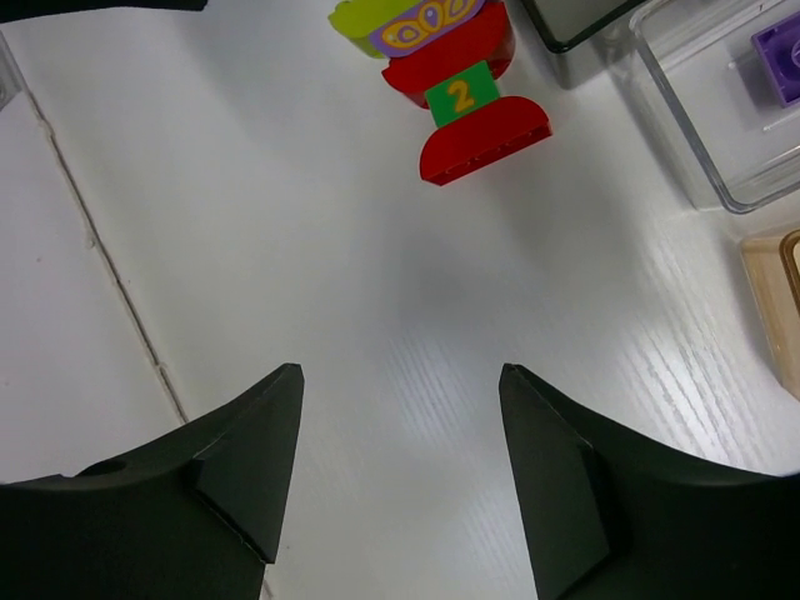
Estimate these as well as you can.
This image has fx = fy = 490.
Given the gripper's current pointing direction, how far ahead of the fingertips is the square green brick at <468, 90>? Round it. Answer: 14 cm forward.
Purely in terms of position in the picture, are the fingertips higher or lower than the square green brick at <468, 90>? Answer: The fingertips are lower in the picture.
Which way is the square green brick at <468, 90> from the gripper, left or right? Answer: From what I can see, right.
